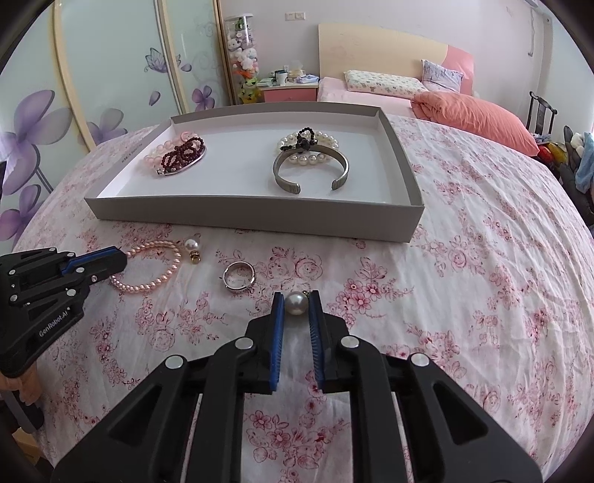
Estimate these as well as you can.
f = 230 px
Report the depth value at the point at <339, 398>. Answer in centimeters.
9.3
Depth reading at the point at <477, 252> (centimeters)?
14.1
distance camera the point at <286, 423>
Answer in centimeters.
8.6
How far does the camera sit from the point at <434, 295> (centimeters)?
12.4
Guess how far the point at <273, 186> is from the lens. Answer in centimeters.
19.9
Give the depth of the point at <129, 298> relative to the camera. Answer in centimeters.
13.3
